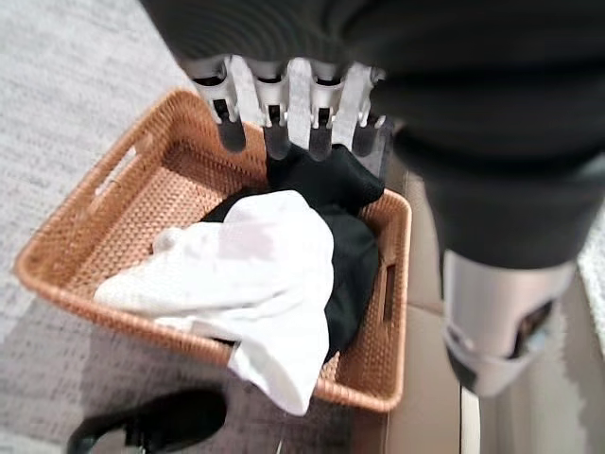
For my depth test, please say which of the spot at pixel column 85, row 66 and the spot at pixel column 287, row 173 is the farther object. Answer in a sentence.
It's the spot at pixel column 85, row 66.
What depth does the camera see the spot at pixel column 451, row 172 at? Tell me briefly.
Estimated at 0.063 m.
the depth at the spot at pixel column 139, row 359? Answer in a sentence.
Its depth is about 0.477 m.
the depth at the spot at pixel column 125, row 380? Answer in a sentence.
Its depth is about 0.460 m.
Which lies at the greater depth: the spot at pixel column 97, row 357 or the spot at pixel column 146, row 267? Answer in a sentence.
I'd go with the spot at pixel column 97, row 357.
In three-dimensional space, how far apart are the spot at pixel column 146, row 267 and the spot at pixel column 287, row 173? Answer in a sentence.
I'd say 0.232 m.
